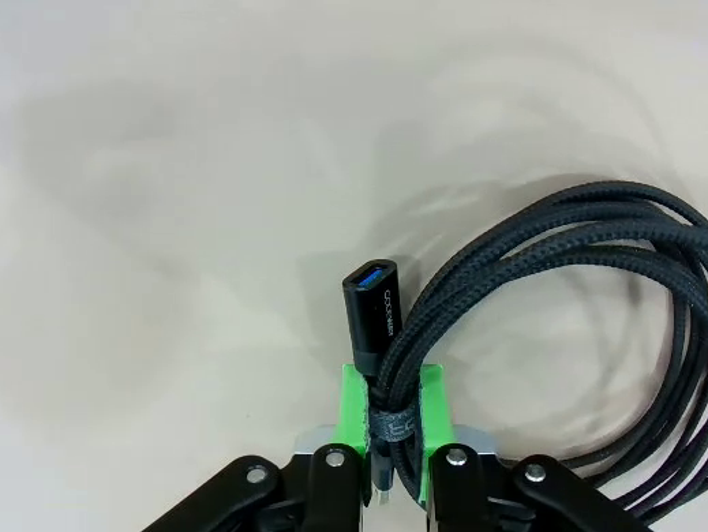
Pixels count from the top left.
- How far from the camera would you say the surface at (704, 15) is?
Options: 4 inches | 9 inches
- 4 inches
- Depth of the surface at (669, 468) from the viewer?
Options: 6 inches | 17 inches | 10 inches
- 6 inches
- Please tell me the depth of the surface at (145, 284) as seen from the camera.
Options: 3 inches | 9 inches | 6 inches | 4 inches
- 6 inches
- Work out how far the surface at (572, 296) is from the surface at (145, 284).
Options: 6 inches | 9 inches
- 6 inches
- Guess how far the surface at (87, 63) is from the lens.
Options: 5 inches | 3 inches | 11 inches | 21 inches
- 5 inches
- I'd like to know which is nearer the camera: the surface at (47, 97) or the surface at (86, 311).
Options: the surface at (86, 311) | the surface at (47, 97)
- the surface at (47, 97)
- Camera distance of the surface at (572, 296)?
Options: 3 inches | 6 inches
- 6 inches
